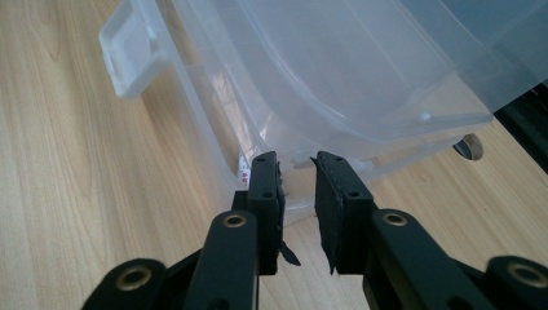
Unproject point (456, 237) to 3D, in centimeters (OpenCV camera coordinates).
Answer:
(18.1, 8.1, 27.5)

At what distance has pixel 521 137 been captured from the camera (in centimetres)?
144.6

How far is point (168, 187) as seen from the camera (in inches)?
9.01

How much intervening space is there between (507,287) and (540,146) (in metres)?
1.933

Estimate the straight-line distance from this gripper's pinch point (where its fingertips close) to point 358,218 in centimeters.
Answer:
4.2

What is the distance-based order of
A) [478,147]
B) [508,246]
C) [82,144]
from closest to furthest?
[82,144] < [508,246] < [478,147]

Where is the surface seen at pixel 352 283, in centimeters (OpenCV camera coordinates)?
(6.4, 10.5, 22.9)

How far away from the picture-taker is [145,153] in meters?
0.238

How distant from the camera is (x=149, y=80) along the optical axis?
194 millimetres

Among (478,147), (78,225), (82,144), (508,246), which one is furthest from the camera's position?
(478,147)

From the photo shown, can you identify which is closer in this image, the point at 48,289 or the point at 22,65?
the point at 48,289

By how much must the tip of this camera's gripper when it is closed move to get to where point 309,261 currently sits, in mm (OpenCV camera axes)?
(21, 80, 117)

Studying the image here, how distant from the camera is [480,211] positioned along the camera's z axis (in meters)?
0.297

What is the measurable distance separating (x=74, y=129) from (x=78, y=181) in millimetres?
48

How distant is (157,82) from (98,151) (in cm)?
8.7

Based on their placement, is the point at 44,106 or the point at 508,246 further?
the point at 508,246

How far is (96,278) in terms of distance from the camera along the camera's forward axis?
188 millimetres

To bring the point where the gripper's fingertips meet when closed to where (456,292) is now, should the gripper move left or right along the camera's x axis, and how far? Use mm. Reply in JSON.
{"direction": "right", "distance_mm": 22}

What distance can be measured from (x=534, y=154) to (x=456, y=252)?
1611 millimetres

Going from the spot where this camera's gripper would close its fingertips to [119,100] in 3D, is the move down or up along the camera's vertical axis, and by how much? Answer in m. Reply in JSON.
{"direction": "up", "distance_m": 0.057}

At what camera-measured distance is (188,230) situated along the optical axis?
0.714ft

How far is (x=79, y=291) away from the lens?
183 mm

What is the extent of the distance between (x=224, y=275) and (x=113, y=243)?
18.6cm

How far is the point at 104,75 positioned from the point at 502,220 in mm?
431

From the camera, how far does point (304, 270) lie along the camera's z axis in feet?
0.737

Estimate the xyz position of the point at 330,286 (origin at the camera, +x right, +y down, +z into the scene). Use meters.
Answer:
(0.045, 0.105, 0.224)

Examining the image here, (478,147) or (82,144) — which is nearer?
(82,144)
